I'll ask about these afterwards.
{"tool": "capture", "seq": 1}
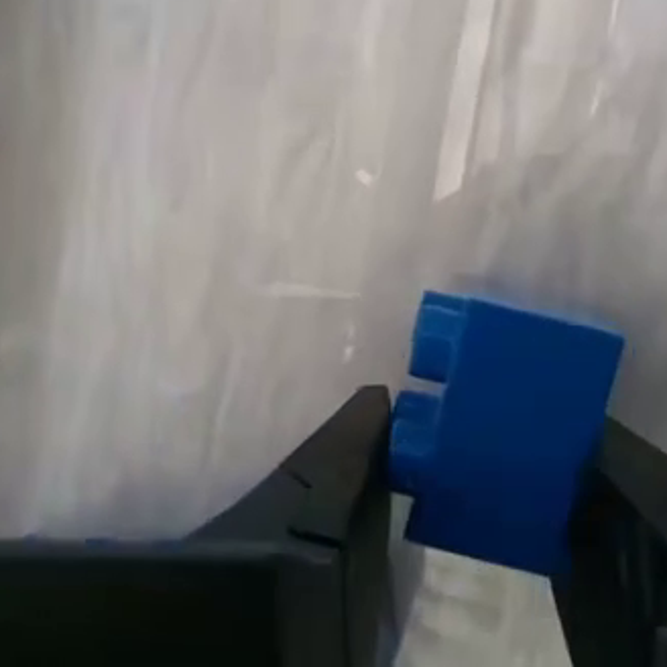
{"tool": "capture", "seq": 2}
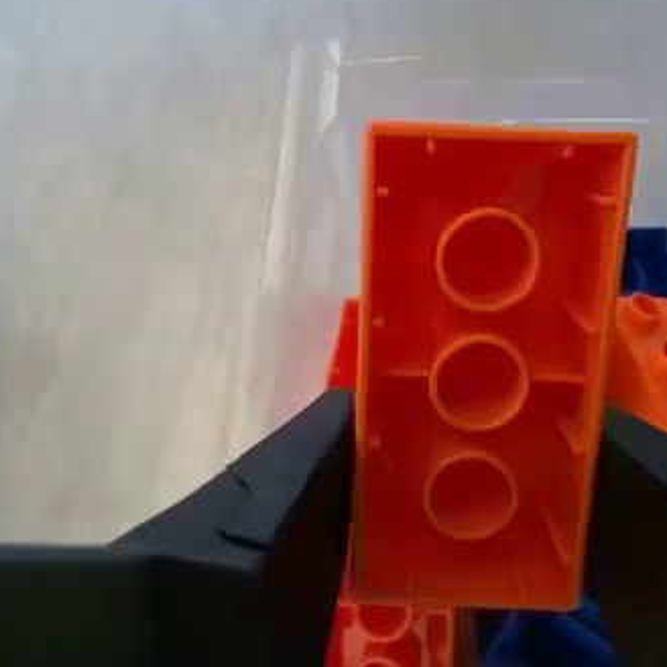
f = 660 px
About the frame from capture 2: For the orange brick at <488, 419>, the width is 1.3 inches.
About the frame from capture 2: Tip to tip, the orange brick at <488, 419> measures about 2.5 inches.
